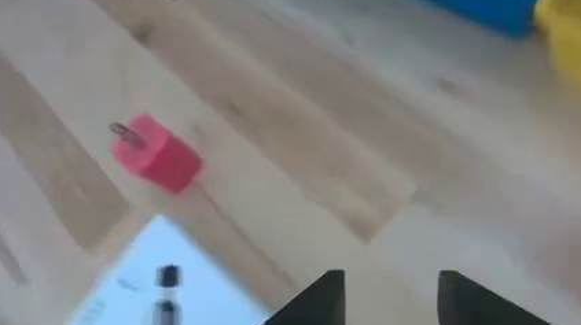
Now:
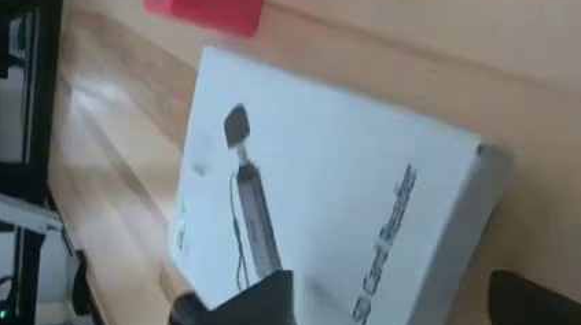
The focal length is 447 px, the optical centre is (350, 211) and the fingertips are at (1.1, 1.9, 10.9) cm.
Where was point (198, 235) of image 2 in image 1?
[104, 324]
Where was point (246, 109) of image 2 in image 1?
[180, 271]
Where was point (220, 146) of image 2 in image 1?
[147, 278]
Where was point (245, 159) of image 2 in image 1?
[170, 297]
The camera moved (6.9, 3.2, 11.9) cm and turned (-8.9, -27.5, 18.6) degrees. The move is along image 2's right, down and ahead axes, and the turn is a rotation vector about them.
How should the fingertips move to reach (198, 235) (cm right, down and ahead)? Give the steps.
Match in image 1: (104, 324)
Lens distortion: small
Corrected for the turn = (104, 324) rotated by (8.9, 27.5, -18.6) degrees = (370, 274)
Parallax in x = 370 - 198 = 172 px
Pixels from centre = 370 - 350 = 20 px
Depth = (focal length × move right - pixels from centre × move ahead) / parallax = (447 × 6.9 - 20 × 11.9) / 172 = (3084.3 - 238) / 172 = 2846.3 / 172 = 16.5 cm
Right of the camera = (x - centre x) × depth / focal length = (198 - 350) × 16.5 / 447 = -5.6 cm
Down from the camera = (y - centre y) × depth / focal length = (235 - 211) × 16.5 / 447 = 0.9 cm
From the fingertips = (right, down, depth) - fingertips = (-5.6, 0.9, 16.5) - (1.1, 1.9, 10.9) = (-6.7, -1.0, 5.6) cm
If I closed now, would that point be between the fingertips? no
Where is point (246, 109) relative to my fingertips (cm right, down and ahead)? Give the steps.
Match in image 1: (180, 271)
Lens distortion: small
Corrected for the turn = (180, 271) rotated by (8.9, 27.5, -18.6) degrees = (415, 214)
Parallax in x = 415 - 246 = 169 px
Pixels from centre = 415 - 350 = 65 px
Depth = (focal length × move right - pixels from centre × move ahead) / parallax = (447 × 6.9 - 65 × 11.9) / 169 = (3084.3 - 773.5) / 169 = 2310.8 / 169 = 13.7 cm
Right of the camera = (x - centre x) × depth / focal length = (246 - 350) × 13.7 / 447 = -3.2 cm
Down from the camera = (y - centre y) × depth / focal length = (109 - 211) × 13.7 / 447 = -3.1 cm
From the fingertips = (right, down, depth) - fingertips = (-3.2, -3.1, 13.7) - (1.1, 1.9, 10.9) = (-4.3, -5.0, 2.8) cm
If I closed now, would that point be between the fingertips? no
